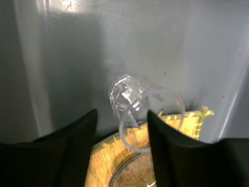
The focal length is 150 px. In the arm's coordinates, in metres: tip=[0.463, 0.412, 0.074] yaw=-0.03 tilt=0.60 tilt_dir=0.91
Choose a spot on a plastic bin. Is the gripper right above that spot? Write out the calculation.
Plastic bin: at (174, 47)
Where the gripper would land: (109, 94)
Error right in the picture: about 0.090 m
Error up in the picture: about 0.053 m
Picture right, in the arm's axes = (cos(yaw), sin(yaw)) = (cos(-0.03), sin(-0.03)) = (1.000, -0.030)
Picture up, in the arm's axes = (-sin(yaw), cos(yaw)) = (0.030, 1.000)
Move = error right * picture right + error up * picture up = 0.090 * (1.000, -0.030) + 0.053 * (0.030, 1.000) = (0.092, 0.050) m
Goal = tip + move = (0.463, 0.412) + (0.092, 0.050) = (0.555, 0.462) m
Distance to move = sqrt(0.092^2 + 0.050^2) = 0.105 m
Lined up (within 0.02 m)? 0.105 >= 0.02, so no
